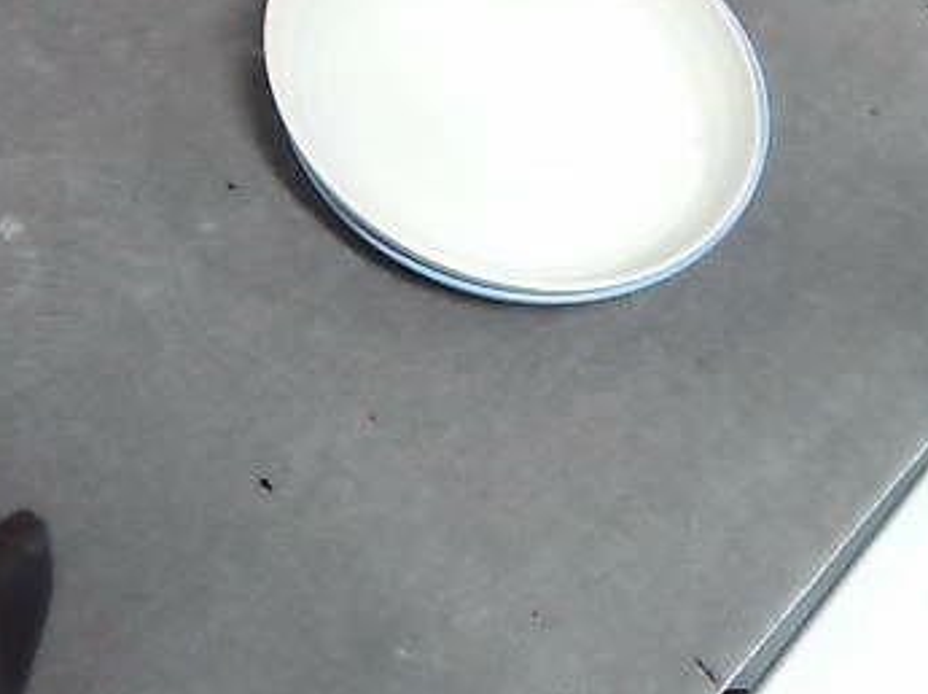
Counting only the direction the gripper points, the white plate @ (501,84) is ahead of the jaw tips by 39.6 centimetres.
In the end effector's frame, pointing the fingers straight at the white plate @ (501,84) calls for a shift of 0.3 centimetres left and 4.4 centimetres down.
